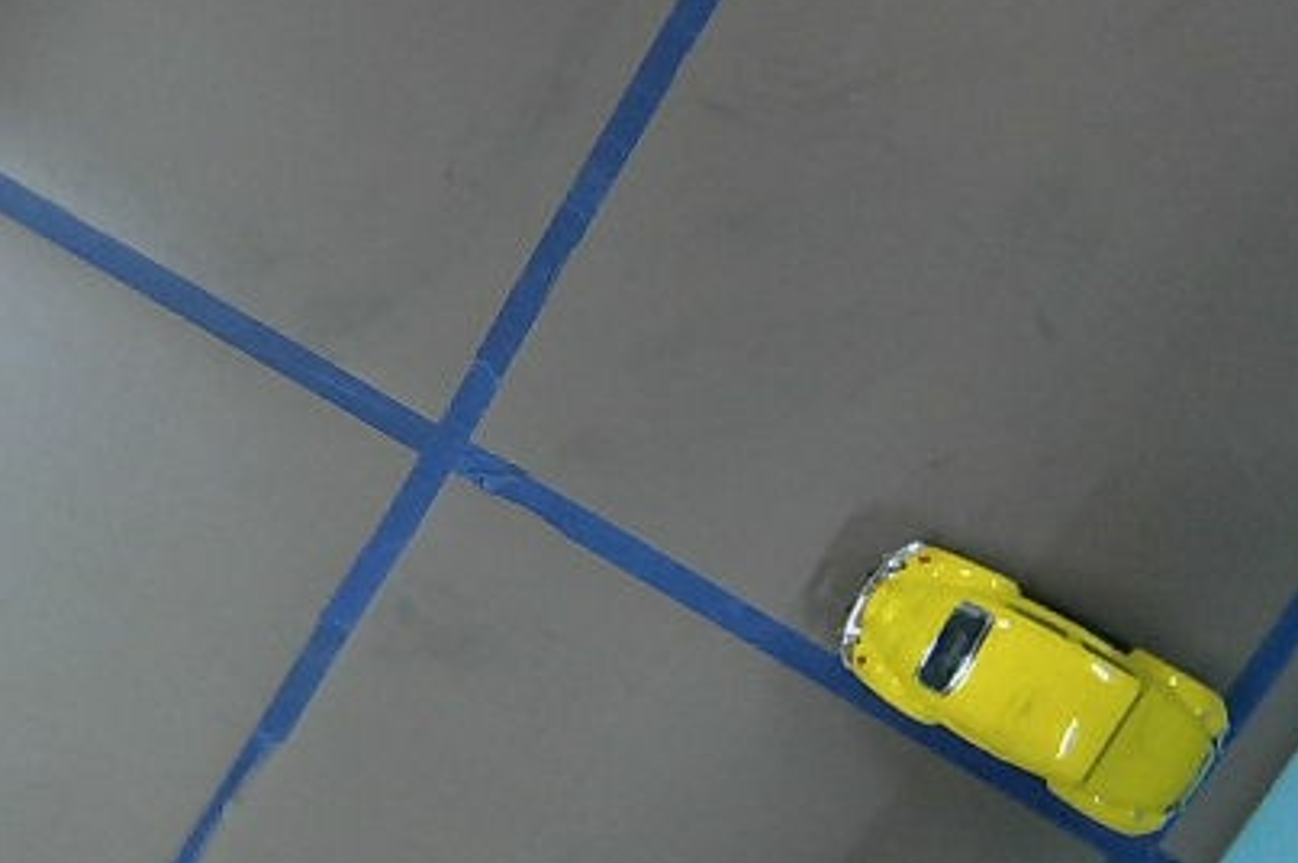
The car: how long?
10.7cm.

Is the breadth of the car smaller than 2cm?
No.

